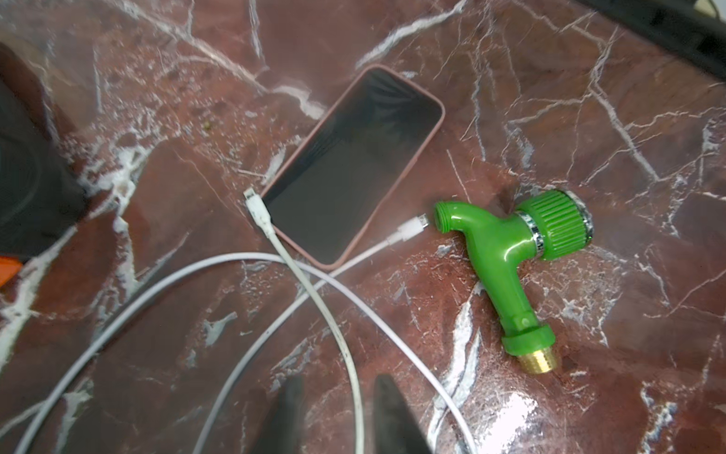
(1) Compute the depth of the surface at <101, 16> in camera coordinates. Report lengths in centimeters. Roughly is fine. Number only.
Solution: 26
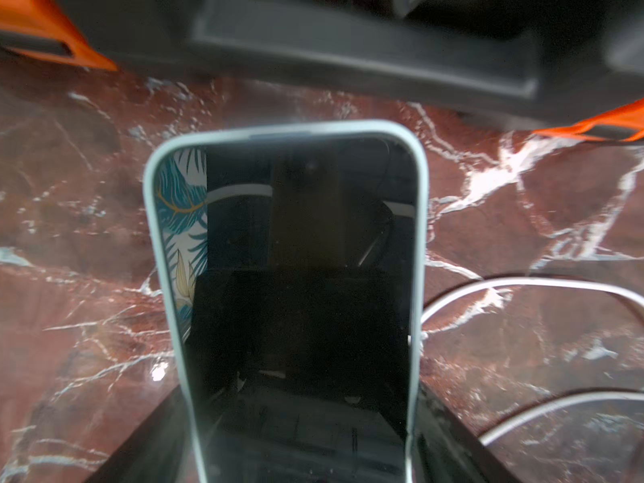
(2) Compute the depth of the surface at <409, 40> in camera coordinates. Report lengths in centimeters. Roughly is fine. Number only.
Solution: 9
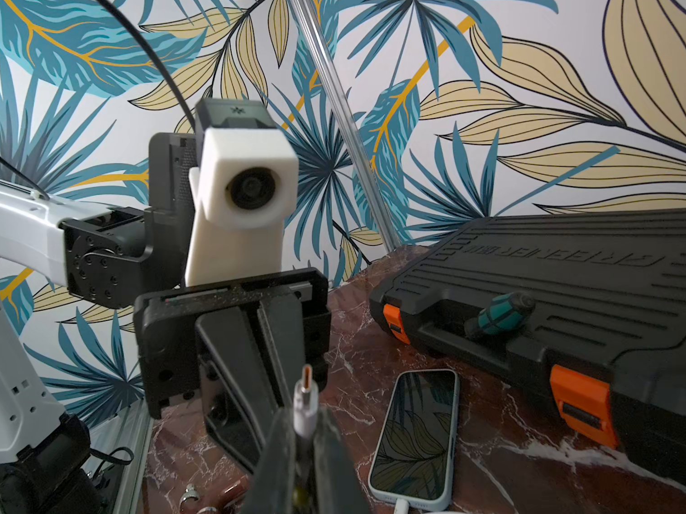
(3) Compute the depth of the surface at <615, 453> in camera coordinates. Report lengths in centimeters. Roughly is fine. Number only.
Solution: 27
